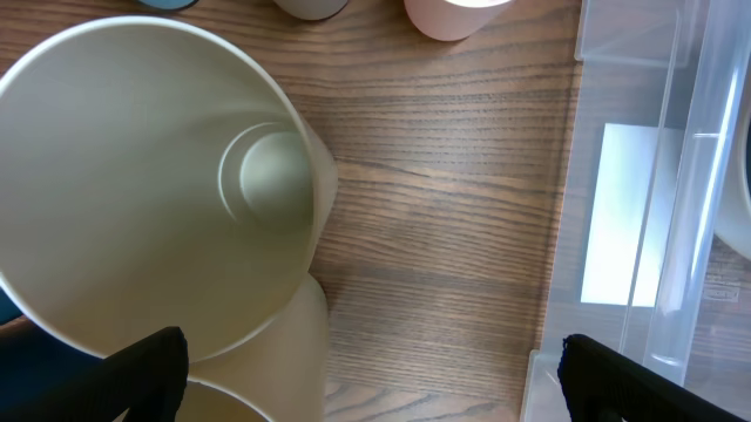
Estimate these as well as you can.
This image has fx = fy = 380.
> Which side of the container at (x=637, y=297) do I nudge, right or left, so it ends up closer to the middle of the image?
Right
> Which side of the photo is the beige tapered cup at (x=168, y=169) on, left or right?
Left
